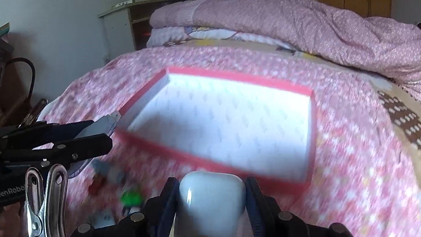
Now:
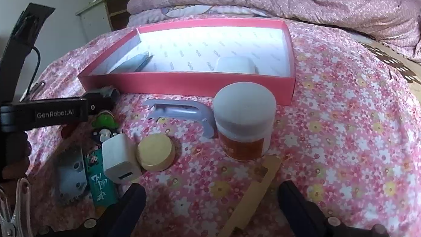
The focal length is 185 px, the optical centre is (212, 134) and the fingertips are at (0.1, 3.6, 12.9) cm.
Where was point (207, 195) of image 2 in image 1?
out of view
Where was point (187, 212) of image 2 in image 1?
out of view
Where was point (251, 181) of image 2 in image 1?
out of view
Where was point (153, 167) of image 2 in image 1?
out of view
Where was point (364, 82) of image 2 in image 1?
[369, 180]
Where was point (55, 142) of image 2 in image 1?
[81, 195]
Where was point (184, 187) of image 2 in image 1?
out of view
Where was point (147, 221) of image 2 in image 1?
out of view
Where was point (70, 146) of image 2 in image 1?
[99, 210]
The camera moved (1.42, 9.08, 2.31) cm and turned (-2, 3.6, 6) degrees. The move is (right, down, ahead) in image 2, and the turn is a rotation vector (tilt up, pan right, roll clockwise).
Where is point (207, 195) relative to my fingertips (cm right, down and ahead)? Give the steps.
Match in image 1: out of view, so can't triangulate
Depth by eye ≈ 12.2 cm
Right of the camera ≈ -0.4 cm
Down from the camera ≈ 4.2 cm
From the fingertips = (right, down, depth) − fingertips = (-0.4, 4.2, 12.2) − (0.1, 3.6, 12.9) = (-0.5, 0.6, -0.7) cm
Would closing now pinch that exact spot? yes
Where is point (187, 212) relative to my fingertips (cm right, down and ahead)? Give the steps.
Match in image 1: out of view, so can't triangulate
Depth by eye ≈ 11.5 cm
Right of the camera ≈ -1.7 cm
Down from the camera ≈ 5.3 cm
From the fingertips = (right, down, depth) − fingertips = (-1.7, 5.3, 11.5) − (0.1, 3.6, 12.9) = (-1.8, 1.7, -1.4) cm
Would closing now pinch that exact spot? maybe
